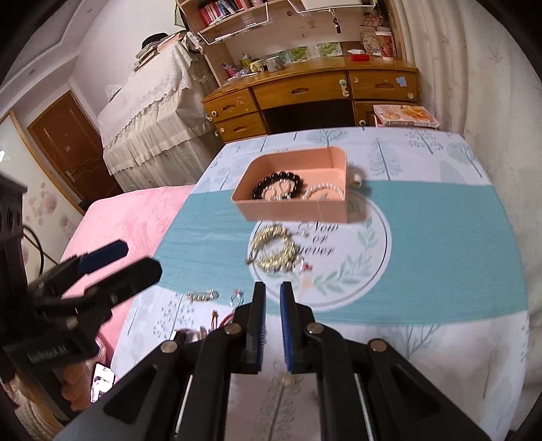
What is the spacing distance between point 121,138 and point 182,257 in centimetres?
182.5

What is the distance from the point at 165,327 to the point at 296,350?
28.8cm

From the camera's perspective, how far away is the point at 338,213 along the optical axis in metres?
0.27

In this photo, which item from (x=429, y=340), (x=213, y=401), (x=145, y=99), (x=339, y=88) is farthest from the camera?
(x=145, y=99)

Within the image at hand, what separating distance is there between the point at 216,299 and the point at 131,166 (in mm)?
1900

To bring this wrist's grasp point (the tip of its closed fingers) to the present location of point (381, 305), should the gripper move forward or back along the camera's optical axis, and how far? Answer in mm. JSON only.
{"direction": "forward", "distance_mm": 71}

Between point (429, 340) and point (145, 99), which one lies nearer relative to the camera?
point (429, 340)

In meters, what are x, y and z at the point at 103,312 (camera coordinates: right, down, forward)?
(-0.086, 0.040, 0.074)

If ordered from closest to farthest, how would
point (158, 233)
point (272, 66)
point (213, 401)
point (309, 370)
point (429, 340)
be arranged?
1. point (213, 401)
2. point (309, 370)
3. point (429, 340)
4. point (158, 233)
5. point (272, 66)

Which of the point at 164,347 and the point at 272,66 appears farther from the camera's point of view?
the point at 272,66

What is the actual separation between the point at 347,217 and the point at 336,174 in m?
0.11

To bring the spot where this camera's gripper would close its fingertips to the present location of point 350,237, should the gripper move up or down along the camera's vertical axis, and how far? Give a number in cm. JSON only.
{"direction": "up", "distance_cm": 3.2}

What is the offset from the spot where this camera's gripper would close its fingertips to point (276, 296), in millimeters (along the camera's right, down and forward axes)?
(4, 41, 123)

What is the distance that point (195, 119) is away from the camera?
1126mm

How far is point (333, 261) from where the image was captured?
0.25 metres

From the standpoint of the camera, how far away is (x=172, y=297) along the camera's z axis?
1.001ft

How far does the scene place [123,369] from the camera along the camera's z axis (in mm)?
242

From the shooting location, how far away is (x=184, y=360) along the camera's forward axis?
6.4 centimetres

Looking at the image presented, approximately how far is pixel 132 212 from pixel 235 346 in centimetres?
101.6

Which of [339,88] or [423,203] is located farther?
[339,88]

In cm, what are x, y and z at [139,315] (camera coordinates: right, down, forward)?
(-24.6, 15.0, 30.6)

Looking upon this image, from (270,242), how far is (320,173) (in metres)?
0.16

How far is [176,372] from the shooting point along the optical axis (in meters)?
0.06

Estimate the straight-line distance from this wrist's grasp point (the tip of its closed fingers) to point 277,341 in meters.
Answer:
0.12

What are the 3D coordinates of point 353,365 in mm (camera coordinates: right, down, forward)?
(31, 50, 64)

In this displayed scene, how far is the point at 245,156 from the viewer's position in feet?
1.60

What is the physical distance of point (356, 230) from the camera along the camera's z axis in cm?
26.8
